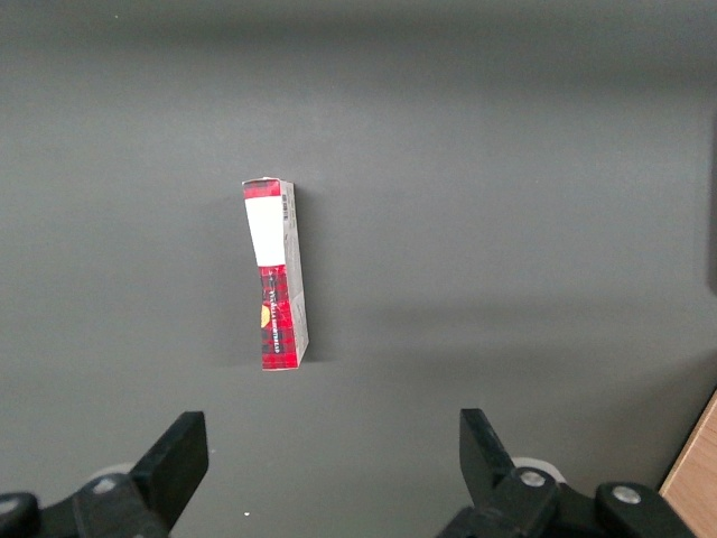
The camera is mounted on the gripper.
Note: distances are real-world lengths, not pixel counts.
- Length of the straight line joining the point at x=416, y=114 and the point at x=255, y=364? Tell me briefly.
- Somewhere around 0.37 m.
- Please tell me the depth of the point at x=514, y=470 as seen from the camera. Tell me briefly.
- Maybe 0.10 m.
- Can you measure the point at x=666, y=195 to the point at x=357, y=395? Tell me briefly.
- 0.45 m or so.
